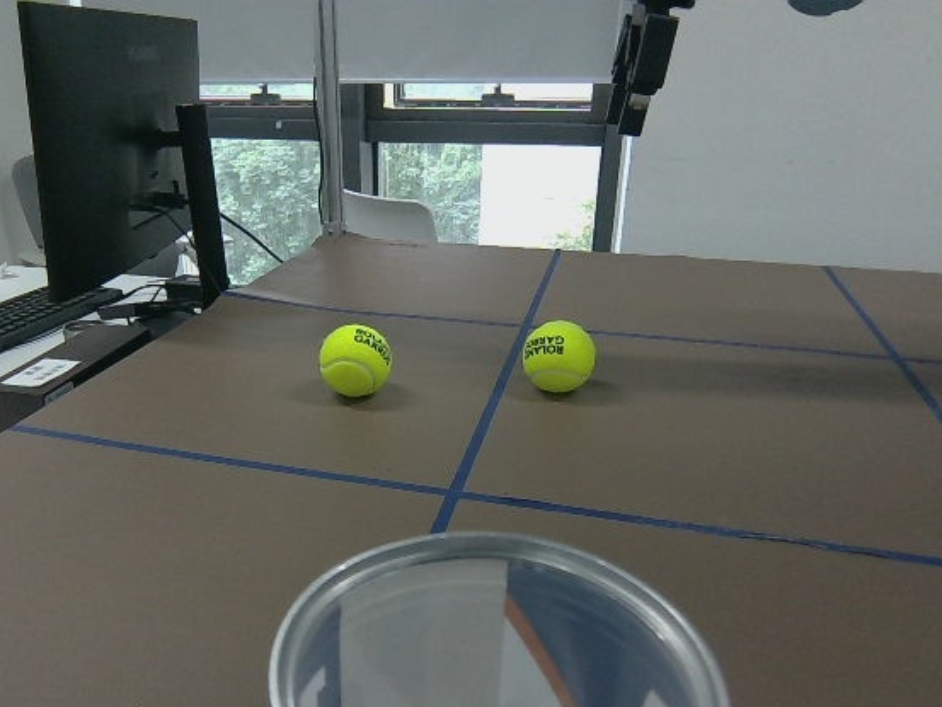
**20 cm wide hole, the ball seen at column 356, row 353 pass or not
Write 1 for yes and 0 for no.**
1

